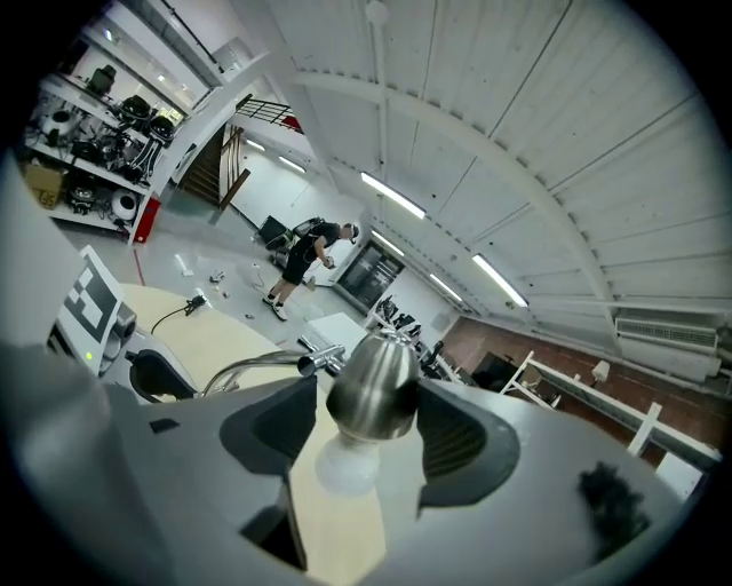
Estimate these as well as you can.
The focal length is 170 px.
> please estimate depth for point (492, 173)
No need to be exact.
It's roughly 1.34 m from the lens.
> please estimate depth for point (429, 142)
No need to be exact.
It's roughly 1.54 m from the lens.
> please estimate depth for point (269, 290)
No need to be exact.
It's roughly 2.77 m from the lens.
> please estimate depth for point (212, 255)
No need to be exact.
It's roughly 2.12 m from the lens.
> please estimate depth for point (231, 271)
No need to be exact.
It's roughly 2.25 m from the lens.
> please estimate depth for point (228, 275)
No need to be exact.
It's roughly 2.12 m from the lens.
